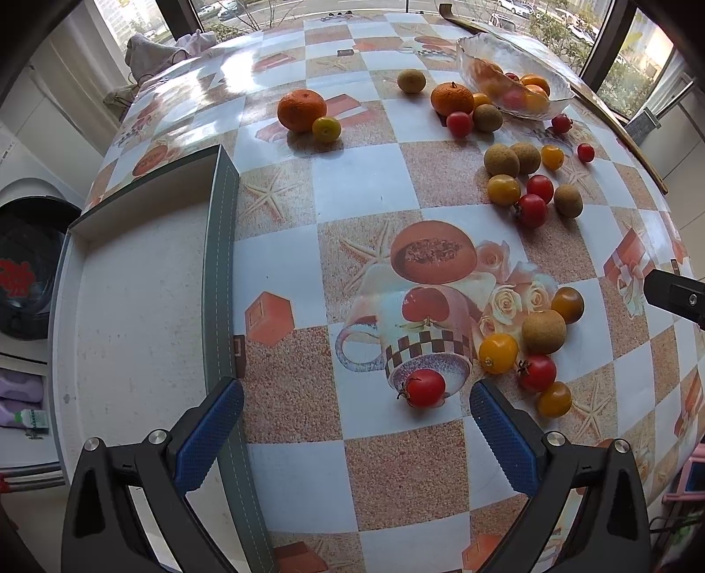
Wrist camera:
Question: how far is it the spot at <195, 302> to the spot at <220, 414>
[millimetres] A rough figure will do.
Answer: 93 mm.

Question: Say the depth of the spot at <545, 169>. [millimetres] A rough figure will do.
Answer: 167 mm.

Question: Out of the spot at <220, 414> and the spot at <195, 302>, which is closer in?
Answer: The spot at <220, 414>.

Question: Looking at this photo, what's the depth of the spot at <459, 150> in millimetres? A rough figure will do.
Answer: 174 mm.

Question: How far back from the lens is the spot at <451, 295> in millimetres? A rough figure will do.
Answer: 147 mm.

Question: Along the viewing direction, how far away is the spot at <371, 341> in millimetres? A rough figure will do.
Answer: 144 mm.

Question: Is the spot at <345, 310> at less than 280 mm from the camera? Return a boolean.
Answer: True

